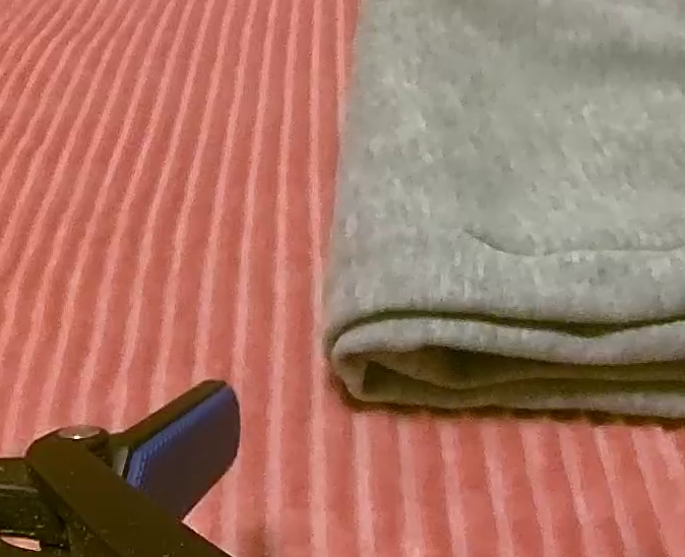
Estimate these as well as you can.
point column 101, row 416 distance to camera: 233 millimeters
point column 589, row 495 camera range: 212 millimeters
farther one between point column 447, row 393 and point column 227, row 435: point column 447, row 393
point column 227, row 435 → point column 101, row 416 length: 116 millimeters
distance from point column 447, row 393 to point column 373, row 88: 115 millimeters
depth to point column 555, row 182: 256 millimeters
